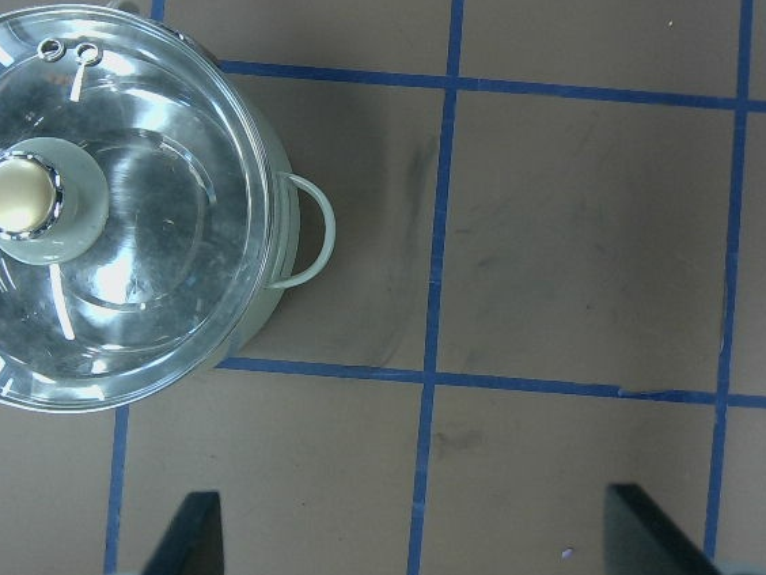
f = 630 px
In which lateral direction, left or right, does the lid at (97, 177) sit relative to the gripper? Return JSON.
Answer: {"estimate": "left"}
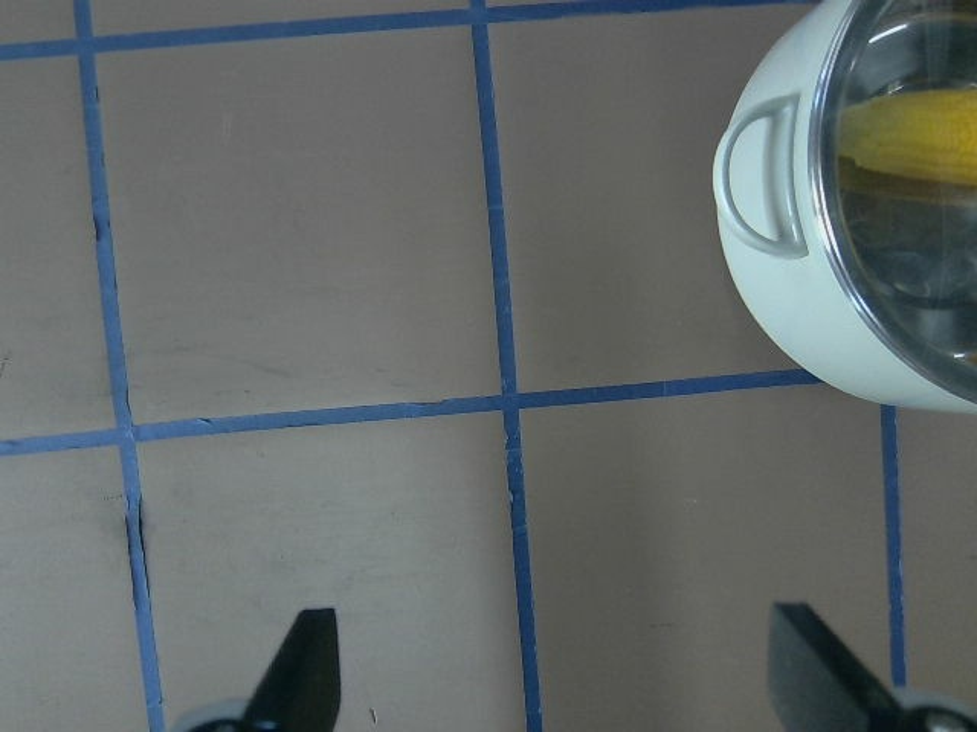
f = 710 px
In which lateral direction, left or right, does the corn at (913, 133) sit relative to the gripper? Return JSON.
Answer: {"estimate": "right"}
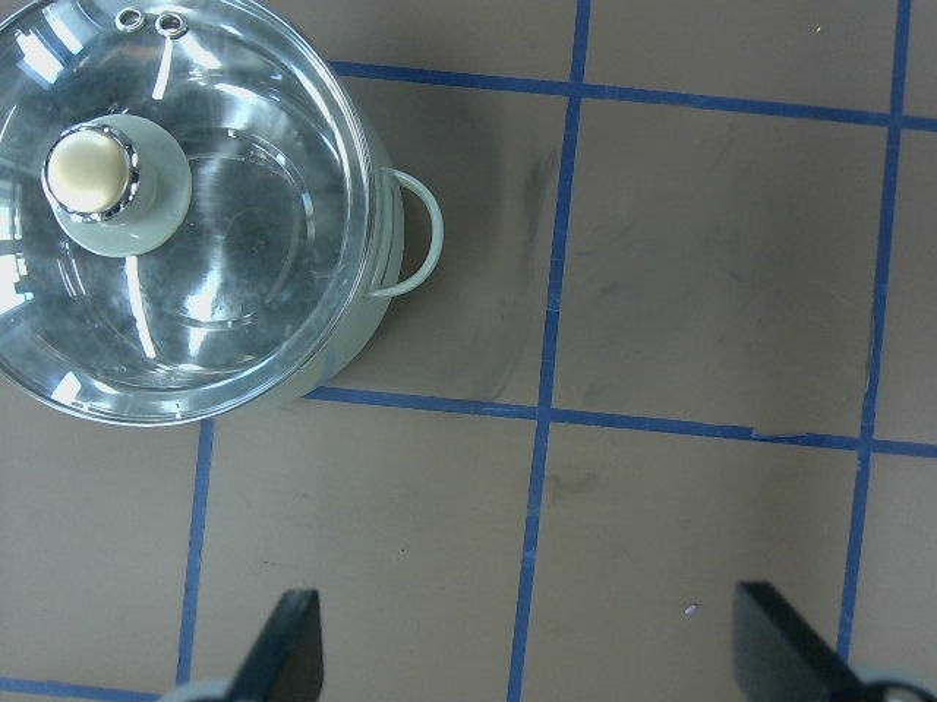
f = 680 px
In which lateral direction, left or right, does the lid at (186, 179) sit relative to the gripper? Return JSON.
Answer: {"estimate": "left"}
